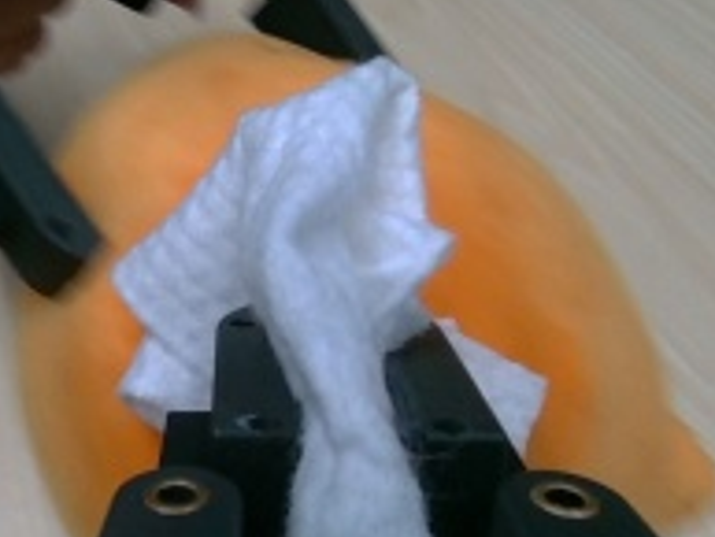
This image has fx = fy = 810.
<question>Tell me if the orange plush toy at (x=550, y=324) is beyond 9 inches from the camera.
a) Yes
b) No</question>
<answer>b</answer>
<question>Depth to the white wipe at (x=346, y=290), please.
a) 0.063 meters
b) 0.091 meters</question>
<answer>b</answer>
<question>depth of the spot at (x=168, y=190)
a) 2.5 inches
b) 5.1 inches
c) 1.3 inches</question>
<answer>b</answer>
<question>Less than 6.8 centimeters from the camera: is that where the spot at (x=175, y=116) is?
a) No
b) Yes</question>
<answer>a</answer>
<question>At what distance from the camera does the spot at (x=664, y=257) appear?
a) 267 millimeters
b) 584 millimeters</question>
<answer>a</answer>
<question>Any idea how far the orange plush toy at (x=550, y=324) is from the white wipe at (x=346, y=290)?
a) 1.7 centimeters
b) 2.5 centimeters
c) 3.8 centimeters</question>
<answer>c</answer>
